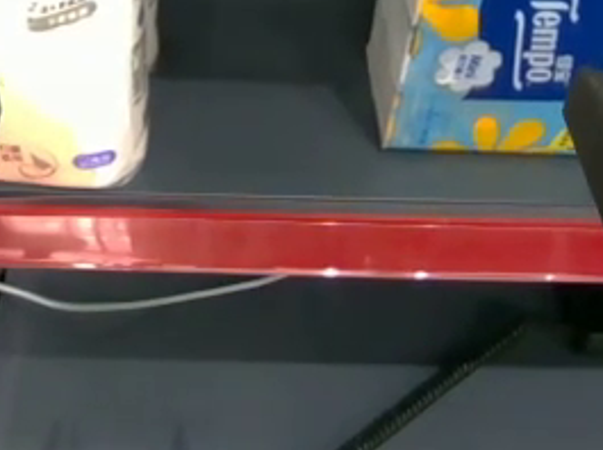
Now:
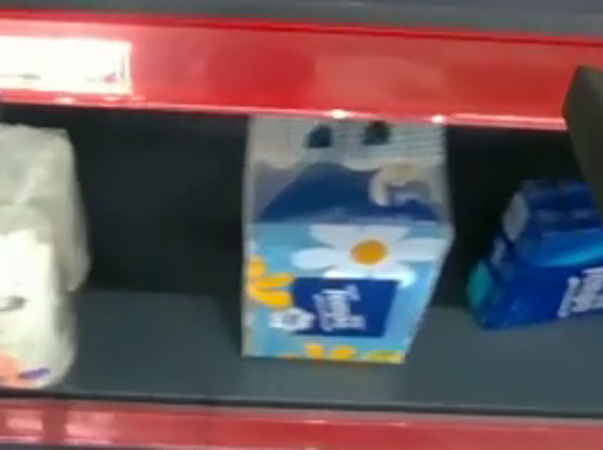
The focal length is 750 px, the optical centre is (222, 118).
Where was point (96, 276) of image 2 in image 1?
[167, 63]
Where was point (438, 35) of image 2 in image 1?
out of view
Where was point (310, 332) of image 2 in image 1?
[490, 94]
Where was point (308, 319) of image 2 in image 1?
[493, 65]
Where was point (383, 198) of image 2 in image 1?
out of view
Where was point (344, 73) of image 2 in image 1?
out of view
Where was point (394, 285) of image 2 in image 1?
out of view
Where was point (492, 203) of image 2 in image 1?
out of view
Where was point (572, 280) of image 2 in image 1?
out of view
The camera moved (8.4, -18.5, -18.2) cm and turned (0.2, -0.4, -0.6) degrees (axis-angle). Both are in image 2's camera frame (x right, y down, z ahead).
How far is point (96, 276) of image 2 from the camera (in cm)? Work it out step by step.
Match in image 1: (167, 63)
Lens distortion: small
Corrected for the turn = (167, 63) rotated by (-0.2, 0.4, 0.6) degrees = (173, 65)
Parallax in y = 65 - 276 = -211 px
Pixels from centre = 65 - 118 = -53 px
Depth = (focal length * move down - pixels from centre * move ahead) / parallax = (750 * (-18.5) - (-53) * (-18.2)) / (-211) = (-13875 - 964.6) / (-211) = -14839.6 / (-211) = 70.3 cm
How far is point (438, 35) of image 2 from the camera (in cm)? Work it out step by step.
Match in image 1: out of view, so can't triangulate
Depth ~ 30.2 cm
